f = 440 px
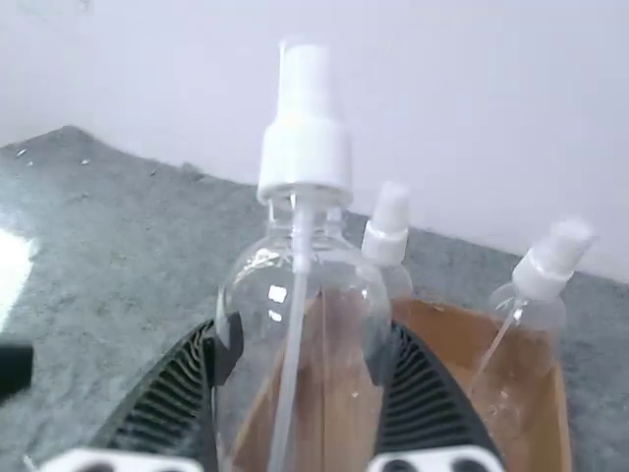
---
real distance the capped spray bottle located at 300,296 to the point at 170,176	0.490 m
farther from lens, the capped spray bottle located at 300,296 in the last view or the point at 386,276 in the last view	The point at 386,276 in the last view
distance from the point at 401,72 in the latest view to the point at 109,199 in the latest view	0.337 m
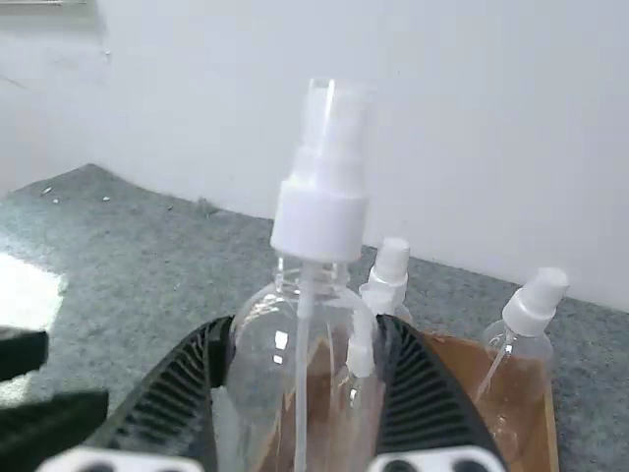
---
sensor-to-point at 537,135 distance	0.376 m
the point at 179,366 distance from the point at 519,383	0.225 m
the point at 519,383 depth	0.259 m
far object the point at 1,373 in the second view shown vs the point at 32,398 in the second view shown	The point at 32,398 in the second view shown
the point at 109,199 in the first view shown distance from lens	0.491 m
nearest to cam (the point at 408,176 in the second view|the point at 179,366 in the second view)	The point at 179,366 in the second view
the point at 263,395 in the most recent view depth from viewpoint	0.105 m
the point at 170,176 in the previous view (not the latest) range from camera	0.536 m
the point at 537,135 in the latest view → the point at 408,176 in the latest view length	0.120 m
